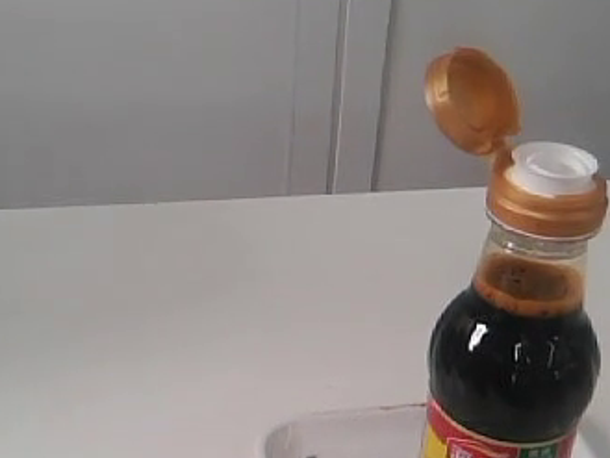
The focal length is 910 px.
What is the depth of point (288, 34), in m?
1.11
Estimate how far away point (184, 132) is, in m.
1.16
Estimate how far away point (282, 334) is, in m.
0.64
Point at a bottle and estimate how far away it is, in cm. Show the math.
Location: (510, 355)
Opposite edges: (430, 344), (598, 353)
Size in the image = √((598 - 430)² + (353 - 344)²) = 168 px
Real size ≈ 6.3 cm
Distance from the camera = focal length × real size / size in the image = 910 × 6.3 / 168 = 34.1 cm
